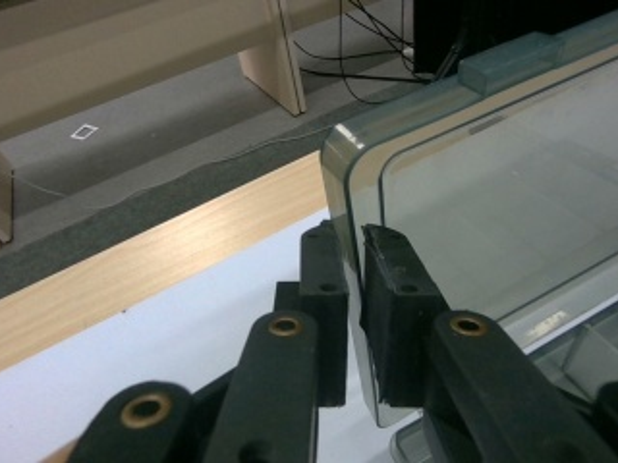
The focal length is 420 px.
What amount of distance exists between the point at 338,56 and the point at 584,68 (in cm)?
212.2

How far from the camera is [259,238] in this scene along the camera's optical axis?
1.123 ft

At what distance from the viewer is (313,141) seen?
160.5 cm

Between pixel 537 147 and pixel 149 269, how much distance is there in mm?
289

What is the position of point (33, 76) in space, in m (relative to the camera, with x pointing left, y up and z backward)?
(0.809, 0.458, -1.240)

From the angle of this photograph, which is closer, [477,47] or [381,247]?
[381,247]

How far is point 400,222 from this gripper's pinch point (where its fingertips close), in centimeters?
2.2

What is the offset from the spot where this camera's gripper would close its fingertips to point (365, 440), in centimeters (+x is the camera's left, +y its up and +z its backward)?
(-1.6, -9.4, -8.8)

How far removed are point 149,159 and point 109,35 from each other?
0.519 meters

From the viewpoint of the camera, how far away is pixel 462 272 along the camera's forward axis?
0.556ft

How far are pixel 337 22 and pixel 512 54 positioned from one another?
7.932ft

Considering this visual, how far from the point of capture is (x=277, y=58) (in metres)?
1.623

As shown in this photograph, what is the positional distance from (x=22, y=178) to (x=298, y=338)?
2.056 m

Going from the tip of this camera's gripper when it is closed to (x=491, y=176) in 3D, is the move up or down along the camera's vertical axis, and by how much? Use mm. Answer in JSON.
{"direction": "up", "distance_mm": 26}

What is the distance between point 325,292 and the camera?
0.259 feet

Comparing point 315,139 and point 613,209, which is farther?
point 315,139

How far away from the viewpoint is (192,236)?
35.8 centimetres

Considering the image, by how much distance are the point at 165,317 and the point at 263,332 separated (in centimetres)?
22.5

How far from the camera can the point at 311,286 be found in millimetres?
81

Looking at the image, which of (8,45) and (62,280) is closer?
(62,280)

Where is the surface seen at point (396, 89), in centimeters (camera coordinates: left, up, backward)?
(-37.4, 60.3, -177.1)

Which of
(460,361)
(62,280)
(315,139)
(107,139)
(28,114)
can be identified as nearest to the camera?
(460,361)

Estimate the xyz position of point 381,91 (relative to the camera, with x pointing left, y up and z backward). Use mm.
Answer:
(-309, 595, -1775)

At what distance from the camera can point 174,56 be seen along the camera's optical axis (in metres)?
1.404

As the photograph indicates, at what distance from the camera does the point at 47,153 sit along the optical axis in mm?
1861

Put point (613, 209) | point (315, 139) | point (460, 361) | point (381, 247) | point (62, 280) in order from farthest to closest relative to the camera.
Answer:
point (315, 139) → point (62, 280) → point (613, 209) → point (381, 247) → point (460, 361)

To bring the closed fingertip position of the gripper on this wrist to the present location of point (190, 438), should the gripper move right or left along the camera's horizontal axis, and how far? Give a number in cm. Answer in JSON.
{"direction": "left", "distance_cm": 2.8}
